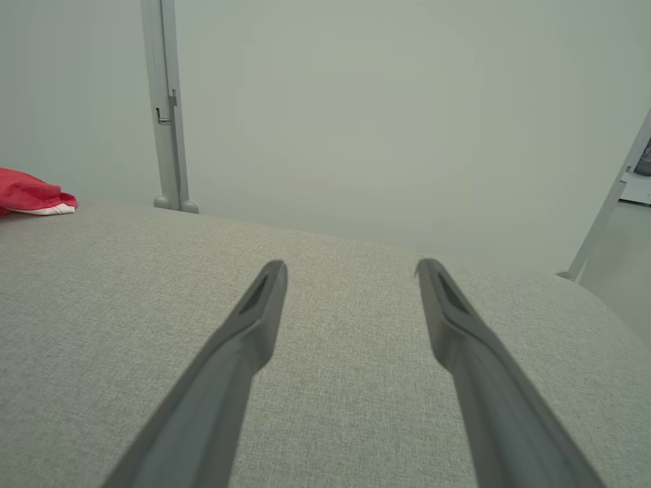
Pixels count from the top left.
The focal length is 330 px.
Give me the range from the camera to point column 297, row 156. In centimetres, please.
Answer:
71.6
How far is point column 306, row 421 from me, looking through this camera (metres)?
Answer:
0.224
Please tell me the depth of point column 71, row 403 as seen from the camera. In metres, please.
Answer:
0.218
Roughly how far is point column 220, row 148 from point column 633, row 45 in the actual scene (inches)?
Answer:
31.0
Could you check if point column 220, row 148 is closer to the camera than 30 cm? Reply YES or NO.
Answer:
NO.
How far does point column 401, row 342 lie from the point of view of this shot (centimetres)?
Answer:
29.3
